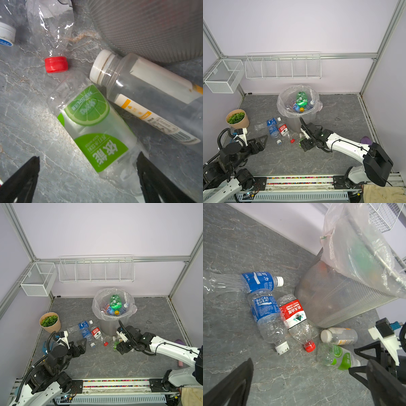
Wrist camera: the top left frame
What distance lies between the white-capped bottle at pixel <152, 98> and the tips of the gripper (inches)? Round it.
3 inches
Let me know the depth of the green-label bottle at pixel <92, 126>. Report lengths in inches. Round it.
5 inches
